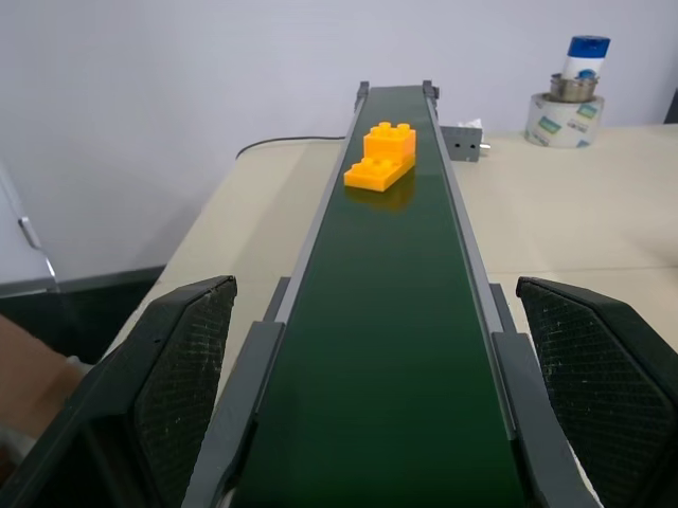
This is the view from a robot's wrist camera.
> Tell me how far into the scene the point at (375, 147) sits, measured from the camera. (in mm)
The point at (375, 147) lies at roughly 274 millimeters from the camera.
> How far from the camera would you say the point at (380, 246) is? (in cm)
The estimated depth of the point at (380, 246) from the camera is 21.0 centimeters.
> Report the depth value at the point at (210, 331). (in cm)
Measured from the camera, the point at (210, 331) is 8.7 centimeters away.
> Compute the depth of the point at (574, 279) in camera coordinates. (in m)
Measured from the camera, the point at (574, 279) is 0.314 meters away.
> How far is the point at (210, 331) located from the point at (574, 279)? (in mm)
Going straight from the point at (210, 331) to the point at (574, 279) covers 306 millimeters.
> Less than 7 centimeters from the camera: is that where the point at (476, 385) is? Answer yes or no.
no
